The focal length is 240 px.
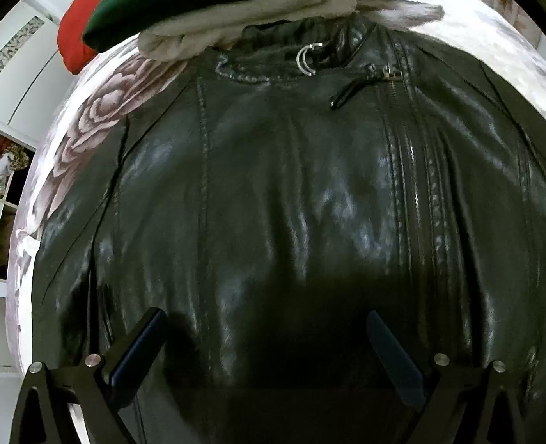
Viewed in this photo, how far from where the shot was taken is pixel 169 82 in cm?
27.1

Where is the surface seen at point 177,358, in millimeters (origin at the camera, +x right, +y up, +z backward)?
(-62, -88, -130)

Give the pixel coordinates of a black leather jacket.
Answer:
(284,191)

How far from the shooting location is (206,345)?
130 mm

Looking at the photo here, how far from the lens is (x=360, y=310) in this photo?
0.117 metres

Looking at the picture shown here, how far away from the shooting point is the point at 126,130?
0.245 metres

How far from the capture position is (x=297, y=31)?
0.226 metres

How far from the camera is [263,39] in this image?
23.9cm

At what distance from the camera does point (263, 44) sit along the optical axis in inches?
9.60

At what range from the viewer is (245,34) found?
0.236 metres
